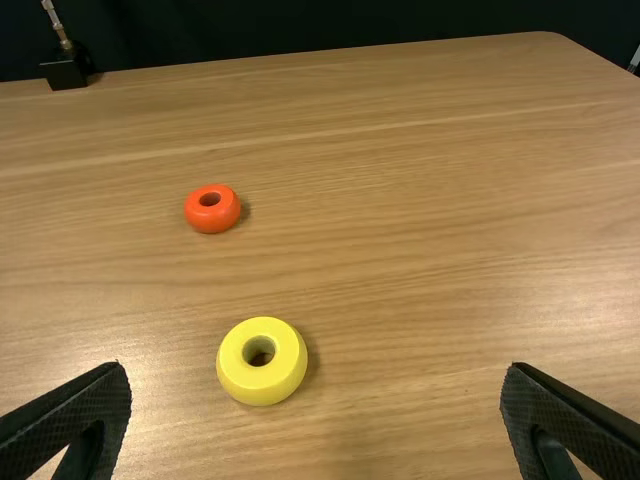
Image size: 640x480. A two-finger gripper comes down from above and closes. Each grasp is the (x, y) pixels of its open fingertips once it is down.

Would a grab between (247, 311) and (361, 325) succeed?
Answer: No

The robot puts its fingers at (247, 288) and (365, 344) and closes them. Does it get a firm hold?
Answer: No

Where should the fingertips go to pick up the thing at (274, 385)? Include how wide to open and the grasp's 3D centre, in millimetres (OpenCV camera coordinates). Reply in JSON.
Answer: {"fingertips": [[202, 389], [323, 349]], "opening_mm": 70, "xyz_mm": [-27, 71, 216]}

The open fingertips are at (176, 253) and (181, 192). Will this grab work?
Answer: No

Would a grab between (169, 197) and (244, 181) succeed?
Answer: No

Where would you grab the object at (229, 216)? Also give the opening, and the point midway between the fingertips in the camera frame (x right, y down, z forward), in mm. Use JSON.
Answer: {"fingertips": [[174, 225], [253, 204]], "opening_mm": 64, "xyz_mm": [-79, -22, 310]}

